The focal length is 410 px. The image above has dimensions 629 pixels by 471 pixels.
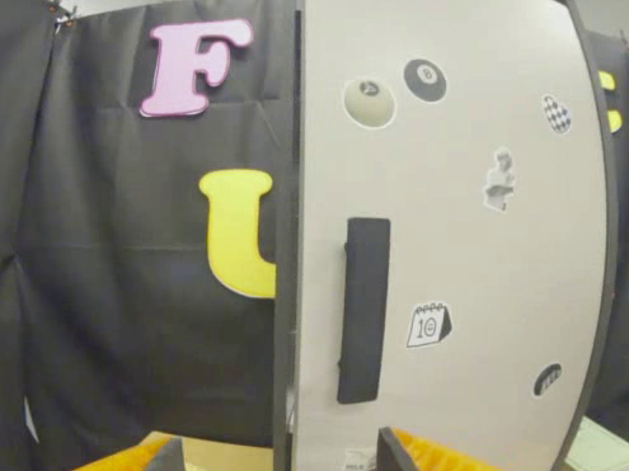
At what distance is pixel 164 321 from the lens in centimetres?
84.8

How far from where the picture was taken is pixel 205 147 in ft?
3.10

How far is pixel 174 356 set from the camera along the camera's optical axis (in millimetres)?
844

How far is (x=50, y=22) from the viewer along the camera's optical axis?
3.202 ft

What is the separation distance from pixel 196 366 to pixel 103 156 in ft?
2.09

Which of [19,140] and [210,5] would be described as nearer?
[19,140]

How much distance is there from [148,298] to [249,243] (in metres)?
0.28

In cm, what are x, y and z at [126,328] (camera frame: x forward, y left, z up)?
(84.9, 43.4, -24.6)

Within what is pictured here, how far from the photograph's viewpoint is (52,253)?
33.85 inches

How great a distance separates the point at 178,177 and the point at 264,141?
0.23 m

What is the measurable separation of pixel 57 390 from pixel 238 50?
3.873 ft

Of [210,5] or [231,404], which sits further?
[210,5]

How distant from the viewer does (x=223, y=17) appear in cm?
108.0

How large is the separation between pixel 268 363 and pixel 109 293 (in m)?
0.41

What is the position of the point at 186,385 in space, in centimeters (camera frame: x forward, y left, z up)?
(84.1, 28.9, -39.2)

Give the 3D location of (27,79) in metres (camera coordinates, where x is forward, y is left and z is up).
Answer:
(0.898, 0.838, 0.536)

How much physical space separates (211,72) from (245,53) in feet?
0.40

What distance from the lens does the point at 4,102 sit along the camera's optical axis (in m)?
0.82

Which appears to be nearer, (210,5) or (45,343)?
(45,343)

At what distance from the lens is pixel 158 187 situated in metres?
0.91

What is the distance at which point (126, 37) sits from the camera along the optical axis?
100.1 centimetres
